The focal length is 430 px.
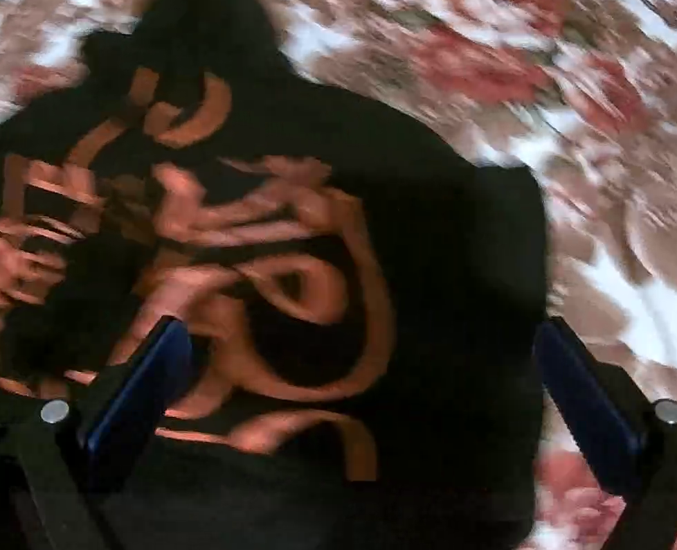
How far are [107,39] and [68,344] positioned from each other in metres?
0.286

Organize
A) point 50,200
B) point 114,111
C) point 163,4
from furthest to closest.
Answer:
point 163,4 > point 114,111 > point 50,200

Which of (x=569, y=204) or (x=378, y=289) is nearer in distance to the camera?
(x=378, y=289)

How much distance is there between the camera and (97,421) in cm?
7.0

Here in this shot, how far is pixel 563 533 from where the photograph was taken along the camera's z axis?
0.179 m

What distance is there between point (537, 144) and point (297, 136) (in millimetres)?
203

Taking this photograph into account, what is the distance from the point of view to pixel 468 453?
19.5 centimetres

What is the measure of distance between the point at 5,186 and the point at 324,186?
11.28 inches

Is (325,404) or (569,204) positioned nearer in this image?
(325,404)

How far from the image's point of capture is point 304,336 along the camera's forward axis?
22.2cm

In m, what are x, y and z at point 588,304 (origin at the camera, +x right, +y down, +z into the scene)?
(0.167, 0.026, 0.251)

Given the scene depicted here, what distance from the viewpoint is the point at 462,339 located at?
0.225m

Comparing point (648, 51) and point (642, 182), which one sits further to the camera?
point (648, 51)

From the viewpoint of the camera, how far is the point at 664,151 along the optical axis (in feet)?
1.028

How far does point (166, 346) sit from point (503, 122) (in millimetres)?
333

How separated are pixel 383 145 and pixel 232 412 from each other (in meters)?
0.203

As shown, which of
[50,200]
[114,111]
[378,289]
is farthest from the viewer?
[114,111]

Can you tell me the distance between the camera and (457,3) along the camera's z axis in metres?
0.423

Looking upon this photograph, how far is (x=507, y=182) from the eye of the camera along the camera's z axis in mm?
277

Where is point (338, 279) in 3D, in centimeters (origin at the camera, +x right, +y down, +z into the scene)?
(0.0, 0.3, 23.9)

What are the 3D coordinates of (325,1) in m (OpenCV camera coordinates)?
(-0.020, -0.325, 0.433)

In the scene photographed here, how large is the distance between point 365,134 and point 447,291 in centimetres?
13.3

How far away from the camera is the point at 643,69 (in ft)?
1.203
